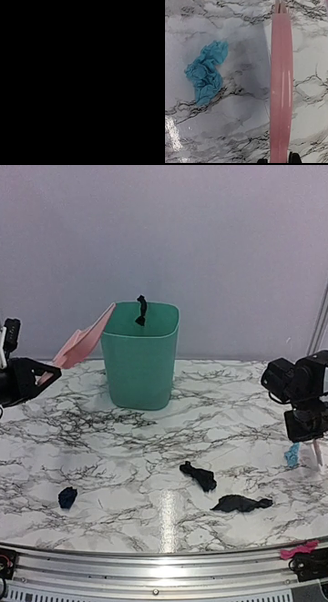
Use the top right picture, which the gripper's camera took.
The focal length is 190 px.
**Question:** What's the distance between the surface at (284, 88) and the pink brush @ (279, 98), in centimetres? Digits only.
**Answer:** 0.5

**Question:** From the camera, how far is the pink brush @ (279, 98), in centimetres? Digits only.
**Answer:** 7.9

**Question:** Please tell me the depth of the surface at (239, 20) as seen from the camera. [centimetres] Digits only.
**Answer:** 21.3

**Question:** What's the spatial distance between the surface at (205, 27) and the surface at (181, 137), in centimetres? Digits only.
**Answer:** 12.6

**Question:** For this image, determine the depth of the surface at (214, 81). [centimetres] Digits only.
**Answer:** 19.9

